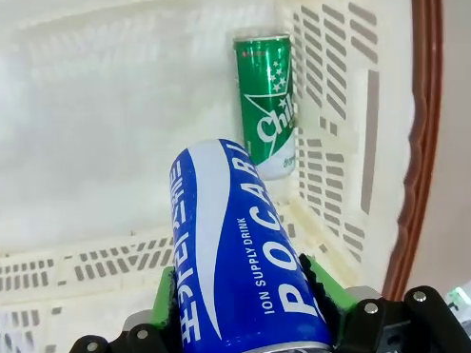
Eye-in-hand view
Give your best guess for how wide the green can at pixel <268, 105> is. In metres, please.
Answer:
Roughly 0.049 m.
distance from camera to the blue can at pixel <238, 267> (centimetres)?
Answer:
The blue can at pixel <238, 267> sits about 11.0 cm away.
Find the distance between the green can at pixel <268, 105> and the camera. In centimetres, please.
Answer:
Depth: 29.4 cm.
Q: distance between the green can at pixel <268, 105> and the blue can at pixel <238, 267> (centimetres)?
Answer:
It's about 20.9 cm.
